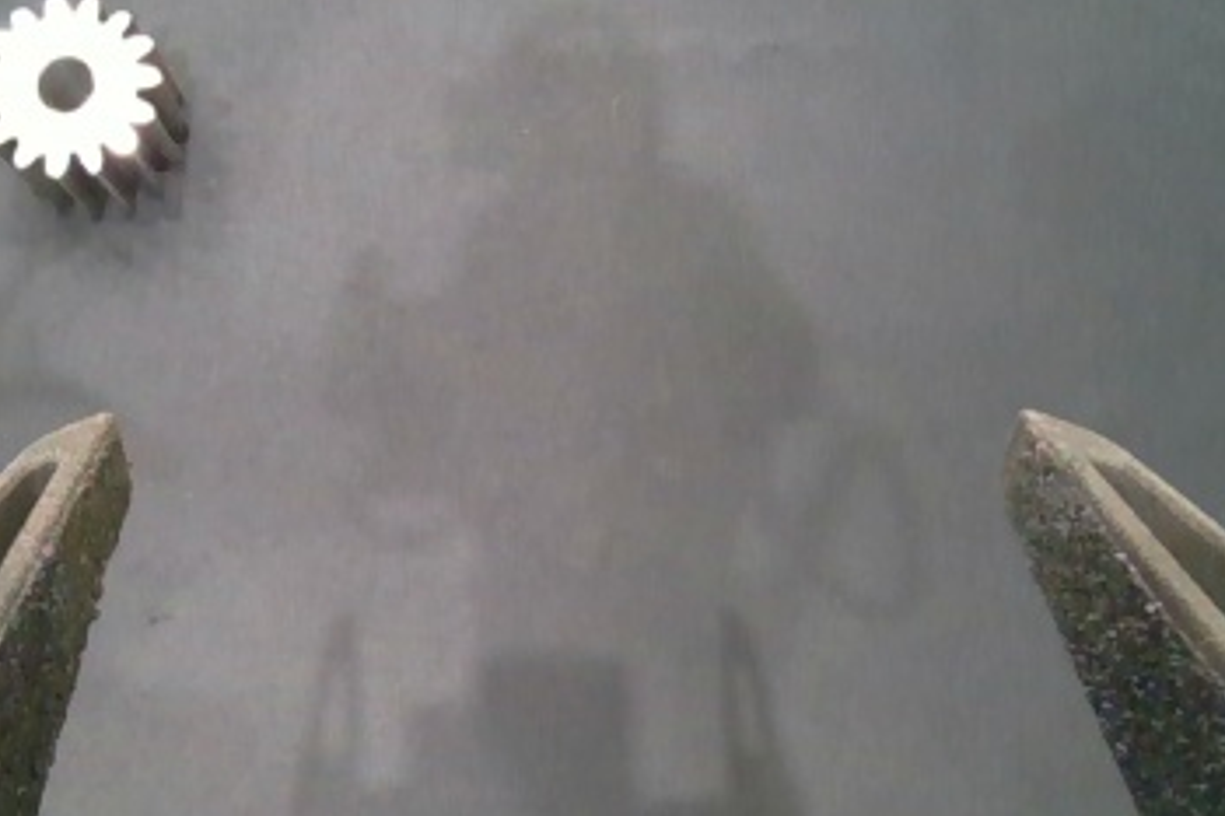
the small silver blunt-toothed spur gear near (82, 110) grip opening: 2.1 in
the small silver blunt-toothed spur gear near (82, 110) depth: 11.6 in
